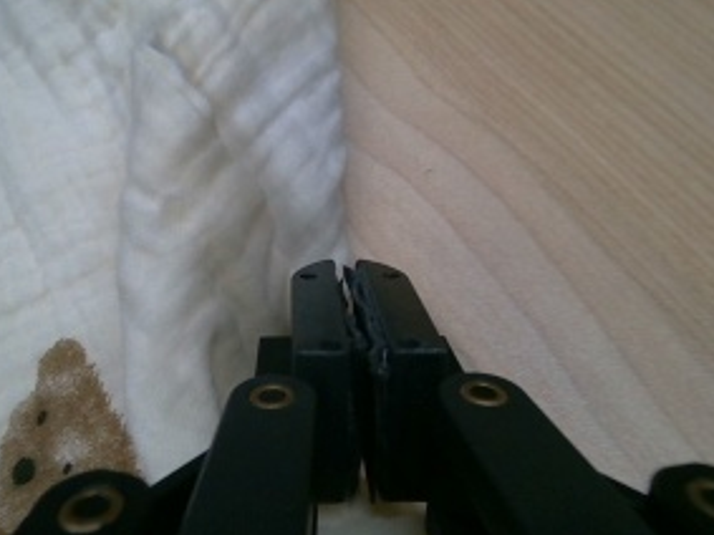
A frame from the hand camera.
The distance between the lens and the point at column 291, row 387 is 70 mm.
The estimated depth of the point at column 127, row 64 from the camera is 148 mm.
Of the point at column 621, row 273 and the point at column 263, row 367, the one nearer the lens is the point at column 263, row 367.
